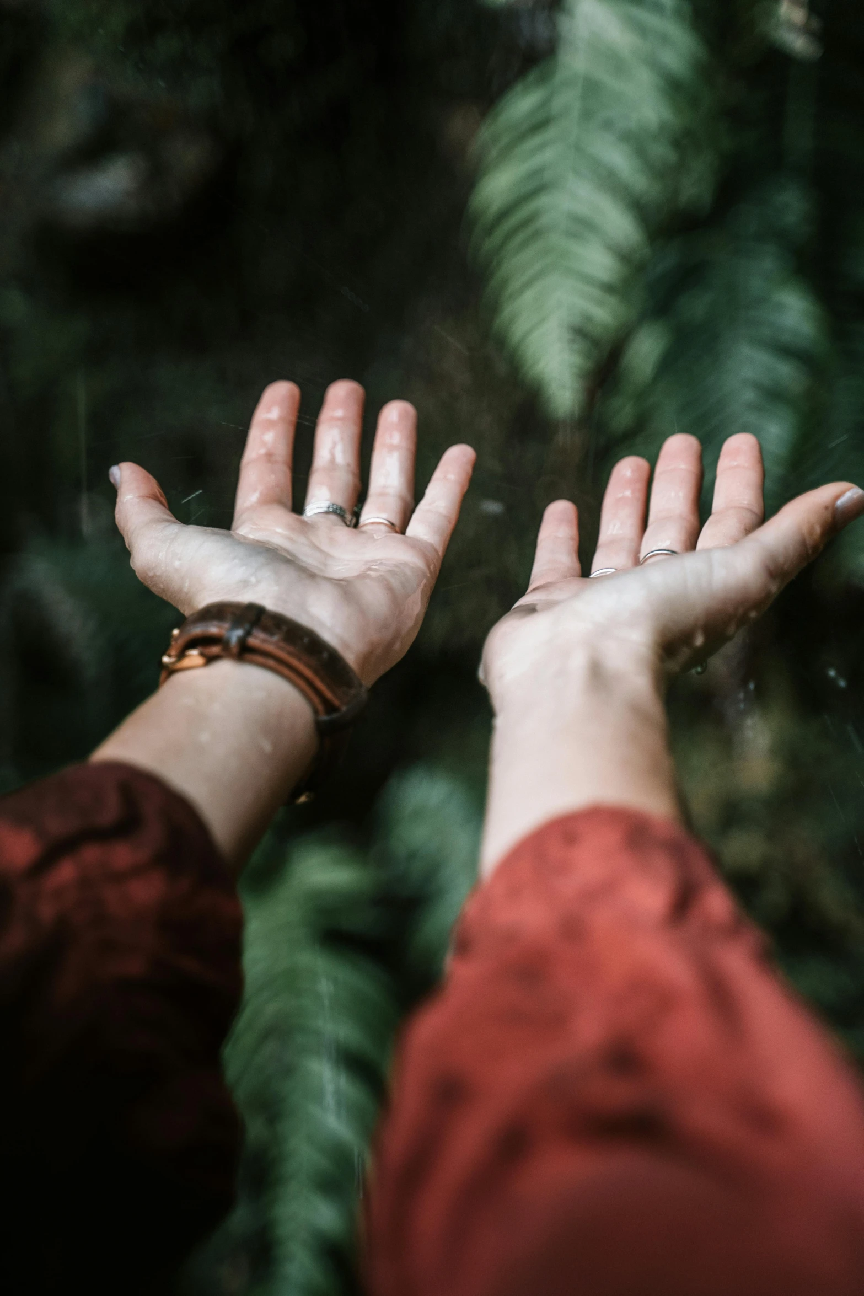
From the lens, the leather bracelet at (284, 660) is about 27.2 centimetres away.
